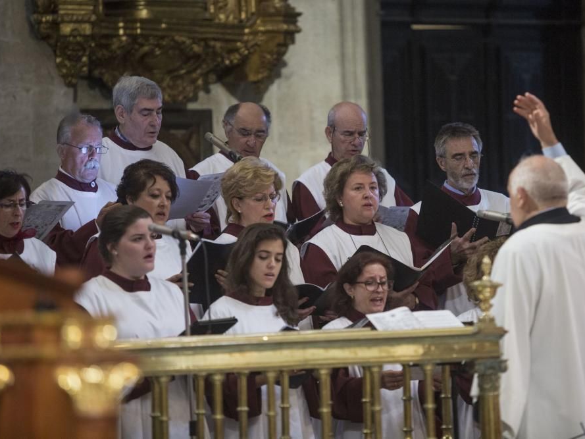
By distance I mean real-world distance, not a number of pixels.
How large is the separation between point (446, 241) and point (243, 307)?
2.46 m

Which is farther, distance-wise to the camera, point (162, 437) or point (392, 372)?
point (392, 372)

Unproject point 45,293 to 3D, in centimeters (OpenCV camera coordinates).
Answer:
(-65, 20, 672)

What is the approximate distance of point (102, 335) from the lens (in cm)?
683

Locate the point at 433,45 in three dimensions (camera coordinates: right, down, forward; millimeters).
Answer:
(1235, -1530, 22340)

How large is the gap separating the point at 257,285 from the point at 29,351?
18.4 ft

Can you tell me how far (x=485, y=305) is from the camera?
9.68 metres

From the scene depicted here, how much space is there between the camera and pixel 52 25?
1815cm

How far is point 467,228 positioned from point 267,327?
2.63m

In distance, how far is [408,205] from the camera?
17.1 metres

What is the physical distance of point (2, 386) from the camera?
262 inches

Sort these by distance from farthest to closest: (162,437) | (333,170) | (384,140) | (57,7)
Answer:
1. (384,140)
2. (57,7)
3. (333,170)
4. (162,437)

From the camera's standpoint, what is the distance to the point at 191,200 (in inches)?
538

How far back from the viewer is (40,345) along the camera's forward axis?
6678 millimetres

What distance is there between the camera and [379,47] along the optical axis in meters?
21.2

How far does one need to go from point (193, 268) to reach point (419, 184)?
9.39 meters

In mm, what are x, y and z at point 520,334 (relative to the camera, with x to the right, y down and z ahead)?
(902, 456, 10091)

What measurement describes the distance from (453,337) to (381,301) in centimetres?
286

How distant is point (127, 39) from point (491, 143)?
16.8 feet

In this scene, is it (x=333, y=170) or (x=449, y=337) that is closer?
(x=449, y=337)

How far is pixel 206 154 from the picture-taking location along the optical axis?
64.1 ft

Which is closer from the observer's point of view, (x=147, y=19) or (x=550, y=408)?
(x=550, y=408)

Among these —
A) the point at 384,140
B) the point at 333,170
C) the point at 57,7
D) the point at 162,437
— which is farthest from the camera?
the point at 384,140
